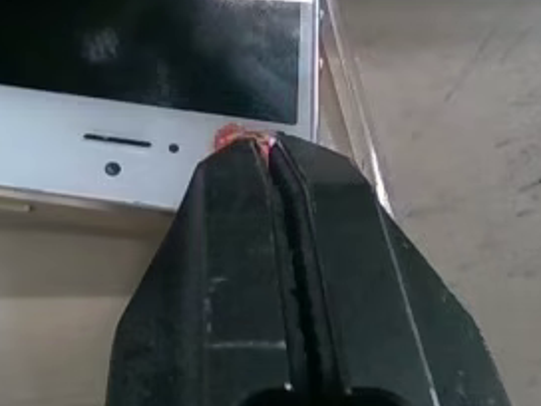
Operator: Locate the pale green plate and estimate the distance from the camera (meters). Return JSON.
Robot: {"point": null, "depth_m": null}
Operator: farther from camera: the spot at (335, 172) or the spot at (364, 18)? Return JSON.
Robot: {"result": "spot at (364, 18)"}
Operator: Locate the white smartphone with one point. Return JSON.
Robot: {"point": [140, 22]}
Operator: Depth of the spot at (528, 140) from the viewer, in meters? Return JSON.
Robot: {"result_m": 0.125}
